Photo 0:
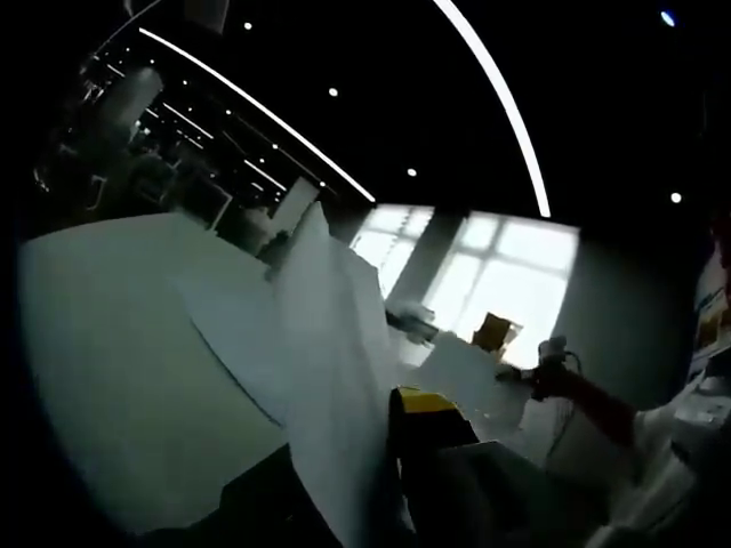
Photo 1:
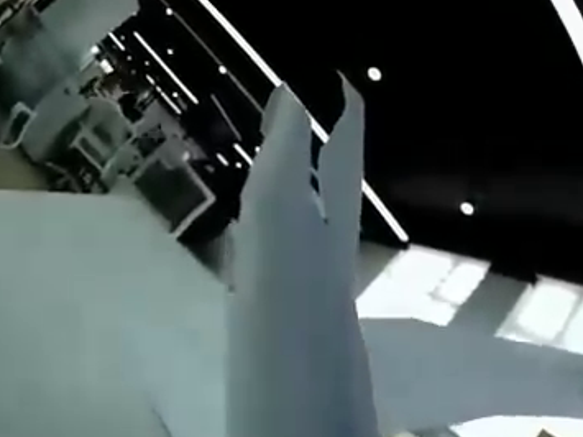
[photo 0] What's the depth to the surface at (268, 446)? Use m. 0.11 metres.
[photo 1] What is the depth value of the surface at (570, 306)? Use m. 2.28 metres.
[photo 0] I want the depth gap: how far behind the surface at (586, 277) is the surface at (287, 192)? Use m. 3.41 metres.
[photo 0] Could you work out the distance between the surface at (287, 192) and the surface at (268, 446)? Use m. 6.14 metres.
